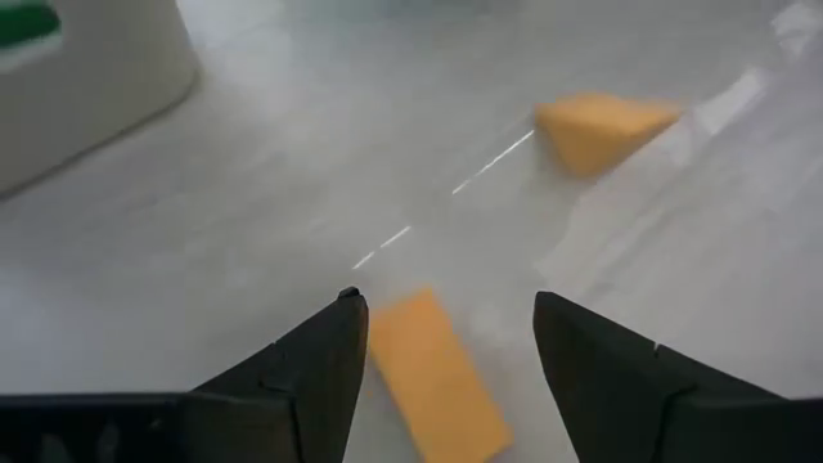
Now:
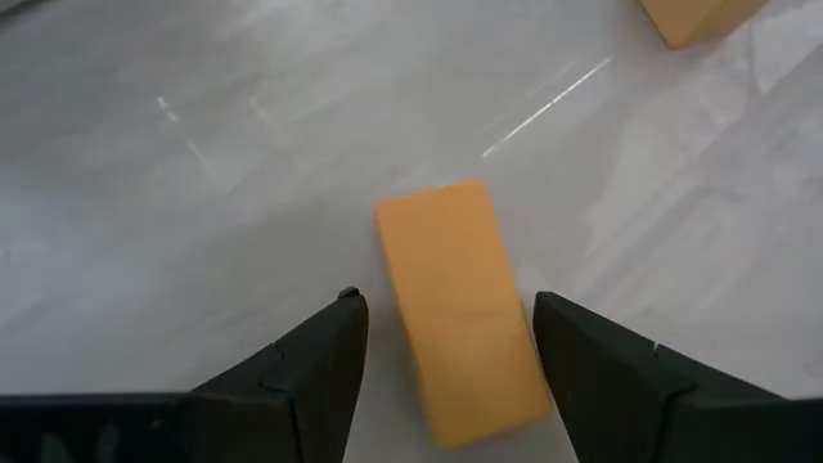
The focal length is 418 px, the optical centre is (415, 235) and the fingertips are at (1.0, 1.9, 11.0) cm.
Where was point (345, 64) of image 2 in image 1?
[338, 185]
